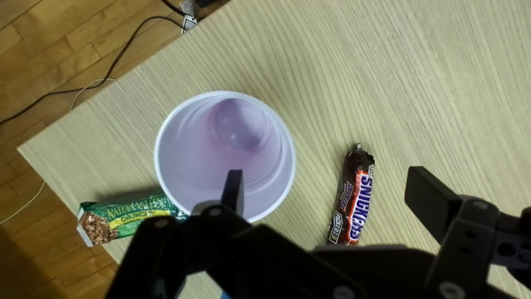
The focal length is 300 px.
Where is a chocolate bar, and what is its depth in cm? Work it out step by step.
Pixel: (354, 187)
Endpoints: (337, 192), (370, 199)
Size in pixels = √((370 − 337)² + (199 − 192)²) = 34 px
Actual size ≈ 3.5 cm
Distance = focal length × actual size ÷ size in pixels = 300 × 3.5 ÷ 34 = 30.9 cm
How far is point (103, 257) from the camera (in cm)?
117.0
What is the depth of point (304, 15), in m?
0.28
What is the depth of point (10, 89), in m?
1.00
